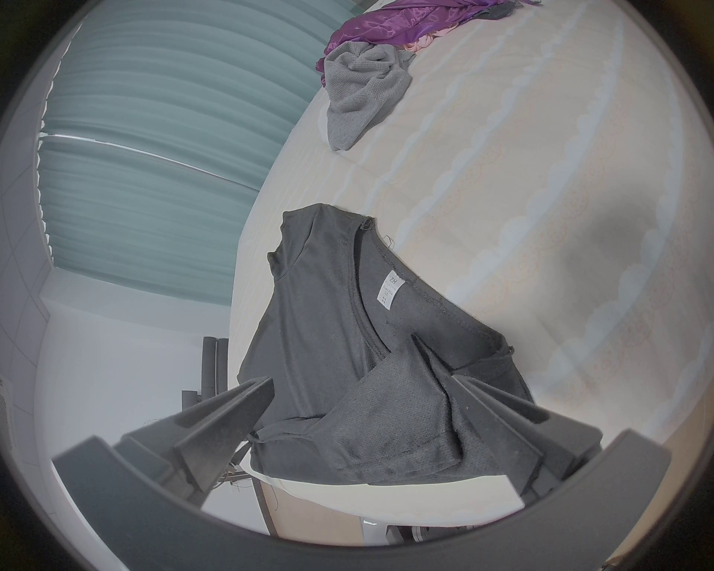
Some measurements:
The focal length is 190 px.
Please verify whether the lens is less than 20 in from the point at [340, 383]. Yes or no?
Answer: yes
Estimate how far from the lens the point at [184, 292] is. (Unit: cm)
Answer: 184.3 cm.
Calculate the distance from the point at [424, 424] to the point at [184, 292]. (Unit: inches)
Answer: ~108.0 in
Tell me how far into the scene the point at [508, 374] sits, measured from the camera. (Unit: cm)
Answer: Somewhere near 8.8 cm.
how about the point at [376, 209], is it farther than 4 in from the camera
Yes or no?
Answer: yes
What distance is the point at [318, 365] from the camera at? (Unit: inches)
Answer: 9.1 in or so.
